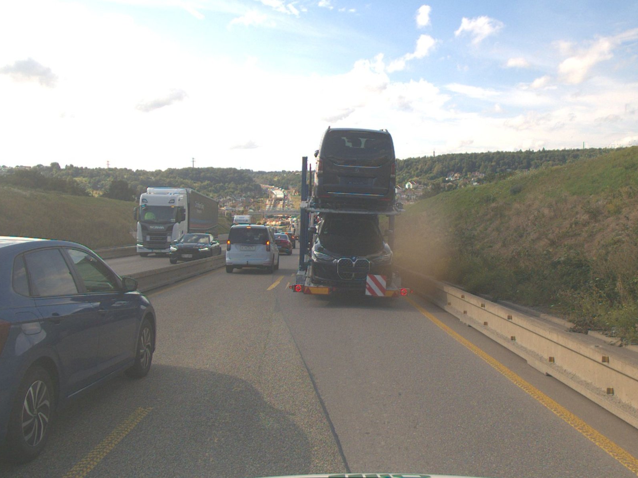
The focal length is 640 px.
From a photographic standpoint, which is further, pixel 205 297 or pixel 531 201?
pixel 531 201

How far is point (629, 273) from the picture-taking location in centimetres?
1184

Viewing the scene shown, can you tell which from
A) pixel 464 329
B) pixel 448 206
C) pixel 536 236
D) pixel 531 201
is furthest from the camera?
pixel 448 206

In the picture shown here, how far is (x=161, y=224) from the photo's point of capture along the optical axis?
3814cm

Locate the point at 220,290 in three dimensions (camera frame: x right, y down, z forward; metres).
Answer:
(-2.74, 1.35, 18.01)

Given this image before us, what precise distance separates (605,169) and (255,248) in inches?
785

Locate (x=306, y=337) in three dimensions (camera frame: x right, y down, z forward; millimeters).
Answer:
(-192, 1434, 9793)

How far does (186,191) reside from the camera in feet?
134

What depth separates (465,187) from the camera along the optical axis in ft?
215

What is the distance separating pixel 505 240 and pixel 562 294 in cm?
1686

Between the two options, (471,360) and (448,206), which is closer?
(471,360)

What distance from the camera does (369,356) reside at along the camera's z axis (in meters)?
8.30

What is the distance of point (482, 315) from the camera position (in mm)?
10606

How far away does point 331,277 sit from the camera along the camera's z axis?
13.8 metres

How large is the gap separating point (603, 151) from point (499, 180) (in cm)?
1786

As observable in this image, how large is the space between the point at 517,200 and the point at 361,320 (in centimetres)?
2849

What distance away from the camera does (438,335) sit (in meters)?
10.1

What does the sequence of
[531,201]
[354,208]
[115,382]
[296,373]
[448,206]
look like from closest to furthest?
[115,382] < [296,373] < [354,208] < [531,201] < [448,206]

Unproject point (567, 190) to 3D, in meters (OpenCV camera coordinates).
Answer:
(13.33, -2.49, 34.01)

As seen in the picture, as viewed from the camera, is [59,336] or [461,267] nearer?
[59,336]

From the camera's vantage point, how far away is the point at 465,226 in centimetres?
4383

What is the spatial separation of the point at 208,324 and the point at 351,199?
4564 millimetres

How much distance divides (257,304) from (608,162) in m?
26.5
